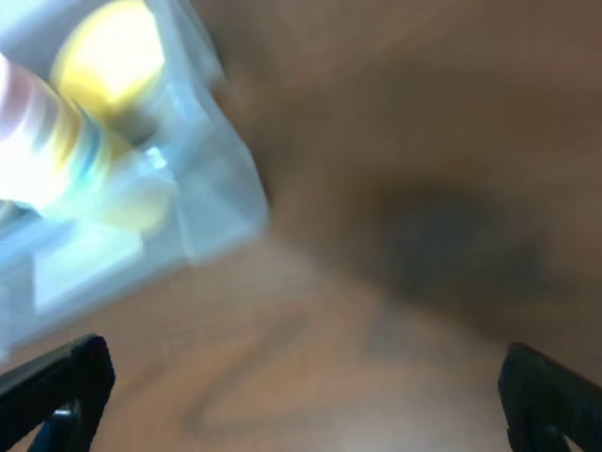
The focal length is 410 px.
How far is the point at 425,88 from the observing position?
302 mm

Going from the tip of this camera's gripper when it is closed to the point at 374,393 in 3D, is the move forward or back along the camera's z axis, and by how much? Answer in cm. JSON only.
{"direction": "forward", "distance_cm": 14.9}

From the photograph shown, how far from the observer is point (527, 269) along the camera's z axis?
23.7cm

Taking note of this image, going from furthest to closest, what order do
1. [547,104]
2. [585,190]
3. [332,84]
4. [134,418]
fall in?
[332,84], [134,418], [547,104], [585,190]

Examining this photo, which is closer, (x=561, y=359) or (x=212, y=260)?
(x=561, y=359)

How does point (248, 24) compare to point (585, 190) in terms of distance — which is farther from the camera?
point (248, 24)

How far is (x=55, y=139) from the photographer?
9.02 inches

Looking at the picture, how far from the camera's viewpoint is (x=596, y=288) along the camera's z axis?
0.726 feet

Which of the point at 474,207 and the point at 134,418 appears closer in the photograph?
the point at 474,207

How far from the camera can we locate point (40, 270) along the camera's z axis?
0.26 metres

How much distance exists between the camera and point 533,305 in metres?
0.23

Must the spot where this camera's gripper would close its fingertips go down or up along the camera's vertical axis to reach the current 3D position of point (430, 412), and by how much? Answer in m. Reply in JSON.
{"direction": "down", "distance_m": 0.071}

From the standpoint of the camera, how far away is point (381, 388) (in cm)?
24.3

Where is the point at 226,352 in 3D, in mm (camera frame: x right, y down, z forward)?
(-52, 89, 287)

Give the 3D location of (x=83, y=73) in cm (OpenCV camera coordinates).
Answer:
(-19.9, -14.0, 37.0)

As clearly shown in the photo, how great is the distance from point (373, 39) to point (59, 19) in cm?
40.9

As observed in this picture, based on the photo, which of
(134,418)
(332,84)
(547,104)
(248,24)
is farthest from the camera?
(248,24)

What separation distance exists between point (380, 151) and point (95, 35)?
272mm

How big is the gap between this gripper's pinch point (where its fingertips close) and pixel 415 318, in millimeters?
172

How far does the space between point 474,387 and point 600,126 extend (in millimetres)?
177

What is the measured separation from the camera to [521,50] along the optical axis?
0.28m

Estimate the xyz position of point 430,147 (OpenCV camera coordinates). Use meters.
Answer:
(0.091, -0.055, 0.284)

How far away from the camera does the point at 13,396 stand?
0.07 metres

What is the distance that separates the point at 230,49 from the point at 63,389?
1.233ft

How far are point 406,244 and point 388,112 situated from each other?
105 millimetres

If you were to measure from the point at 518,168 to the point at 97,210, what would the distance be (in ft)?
0.82

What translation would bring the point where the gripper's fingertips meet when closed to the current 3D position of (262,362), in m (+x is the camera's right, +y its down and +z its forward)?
(-0.025, 0.058, 0.180)
